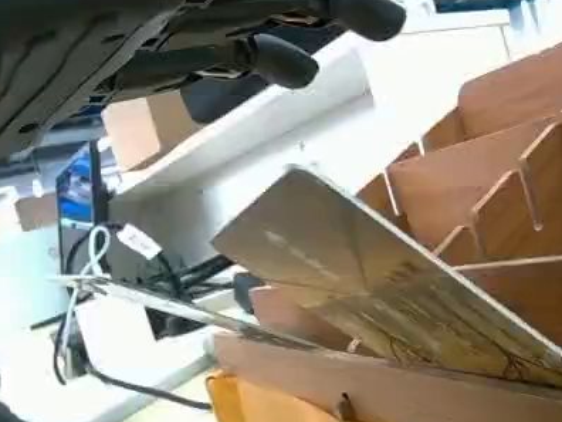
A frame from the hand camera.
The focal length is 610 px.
Q1. From the viewpoint of this shot, is pixel <267, 348> under 0.3 m away? (yes/no)
A1. yes

Q2. In this picture, how far from the camera is pixel <283, 98>? Round it. Tell me briefly.
A2. 0.73 m from the camera.

Q3. Give me the depth of pixel <308, 263>. Round it. Tell me briefly.
A3. I'd estimate 0.10 m.

Q4. Roughly how far is pixel <390, 115> from pixel <558, 414> in the actual scene? Round it. Tell me briefly.
A4. Somewhere around 0.47 m.

Q5. Of the two, pixel <402, 61> and pixel <561, 232>, which is closest to the camera? Tell me briefly.
A5. That would be pixel <561, 232>.

Q6. Depth of pixel <558, 414> from the viewer? Round it. Tell me briefly.
A6. Depth: 0.08 m.

Q7. Guess how far pixel <390, 115> is from the lens. Round it. Tell me briefly.
A7. Pixel <390, 115> sits about 0.53 m away.

